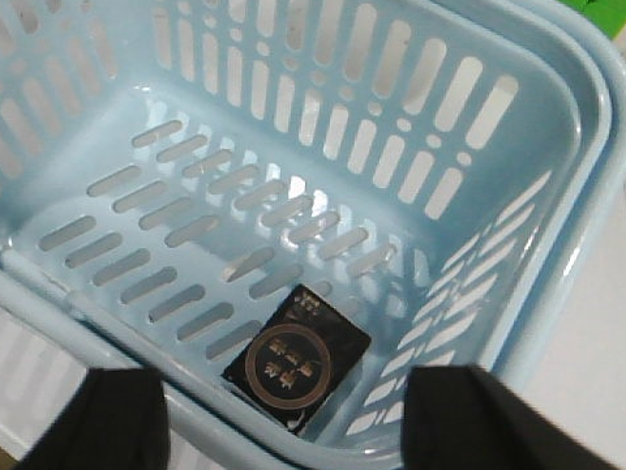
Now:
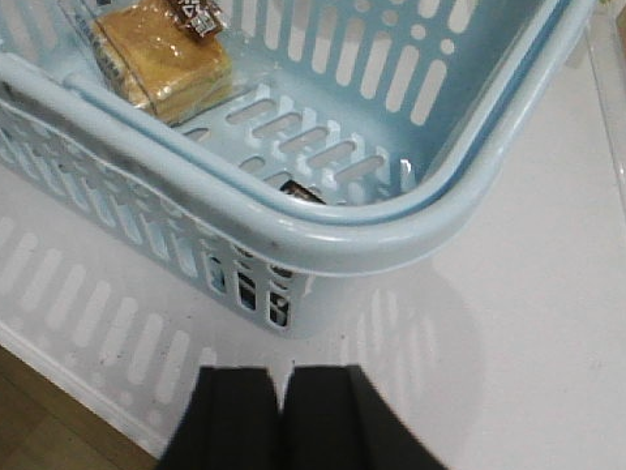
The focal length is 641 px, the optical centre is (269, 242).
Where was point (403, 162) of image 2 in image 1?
[417, 252]
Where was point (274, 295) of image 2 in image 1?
hidden
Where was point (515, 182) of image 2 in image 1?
hidden
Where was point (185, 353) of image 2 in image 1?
[195, 465]
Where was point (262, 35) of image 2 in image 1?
[272, 119]
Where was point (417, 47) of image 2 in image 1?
[432, 154]
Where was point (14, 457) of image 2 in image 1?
hidden
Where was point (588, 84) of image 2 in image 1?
hidden
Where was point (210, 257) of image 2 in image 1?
hidden
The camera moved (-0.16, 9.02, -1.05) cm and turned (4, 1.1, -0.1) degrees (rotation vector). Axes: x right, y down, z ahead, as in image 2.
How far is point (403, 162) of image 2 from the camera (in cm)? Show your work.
Same point in image 1: (417, 252)
Lens distortion: small
With the camera's turn undone = (417, 252) rotated by (-4, -1.1, 0.1) degrees = (405, 297)
Shift in y = 297 − 162 = 135 px
Pixels from centre = 297 − 242 = 55 px
Depth = (focal length × move down − pixels from centre × move ahead) ÷ shift = (641 × 9.02 − 55 × (-1.05)) ÷ 135 = (5781.82 − (-57.75)) ÷ 135 = 5839.57 ÷ 135 = 43.3 cm
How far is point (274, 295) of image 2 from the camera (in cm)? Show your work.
Same point in image 1: hidden, so can't triangulate
Estimated depth ≈ 32.2 cm
